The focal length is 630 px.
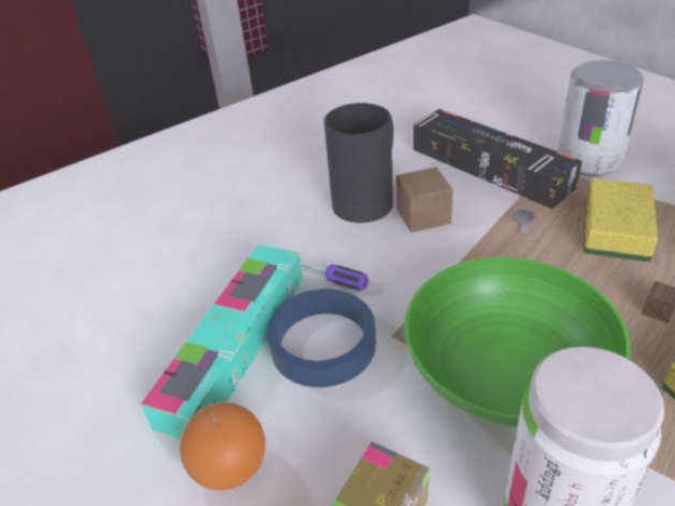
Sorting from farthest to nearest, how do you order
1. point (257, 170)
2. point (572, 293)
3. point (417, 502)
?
point (257, 170), point (572, 293), point (417, 502)

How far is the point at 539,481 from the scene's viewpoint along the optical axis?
336mm

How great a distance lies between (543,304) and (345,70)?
58.0cm

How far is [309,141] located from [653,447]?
0.605 metres

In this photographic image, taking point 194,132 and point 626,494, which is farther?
point 194,132

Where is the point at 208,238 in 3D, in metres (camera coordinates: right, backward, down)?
(-0.141, -0.687, -0.016)

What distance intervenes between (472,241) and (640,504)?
0.969 feet

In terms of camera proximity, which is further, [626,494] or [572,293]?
[572,293]

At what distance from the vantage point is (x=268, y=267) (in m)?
0.587

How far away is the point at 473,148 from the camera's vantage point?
28.31 inches

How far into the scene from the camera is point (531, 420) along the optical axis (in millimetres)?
330

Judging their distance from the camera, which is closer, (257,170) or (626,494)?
(626,494)

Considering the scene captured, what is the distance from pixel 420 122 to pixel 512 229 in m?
0.192

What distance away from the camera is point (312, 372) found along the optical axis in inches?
20.05

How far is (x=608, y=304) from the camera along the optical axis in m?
0.500

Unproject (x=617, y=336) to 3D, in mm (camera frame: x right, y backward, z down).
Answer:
(215, -486, 64)

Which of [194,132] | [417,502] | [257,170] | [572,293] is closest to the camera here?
[417,502]

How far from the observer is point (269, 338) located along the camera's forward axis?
53.4 cm

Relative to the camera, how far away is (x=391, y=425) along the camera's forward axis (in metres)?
0.488

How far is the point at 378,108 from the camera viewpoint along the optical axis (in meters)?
0.662

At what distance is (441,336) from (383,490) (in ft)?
0.544

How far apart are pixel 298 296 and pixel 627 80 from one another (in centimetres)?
41.5

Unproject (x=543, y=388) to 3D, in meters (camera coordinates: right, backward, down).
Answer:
(0.105, -0.324, 0.069)
